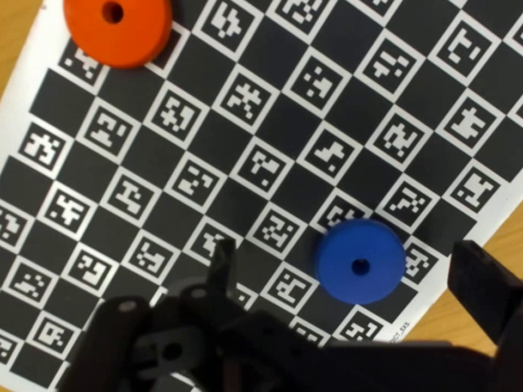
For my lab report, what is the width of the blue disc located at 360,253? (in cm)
3.7

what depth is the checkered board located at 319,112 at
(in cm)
15.8

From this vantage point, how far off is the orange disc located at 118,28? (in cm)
14.0

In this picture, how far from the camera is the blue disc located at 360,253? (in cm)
16.4

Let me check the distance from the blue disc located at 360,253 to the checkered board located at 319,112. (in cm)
6.0

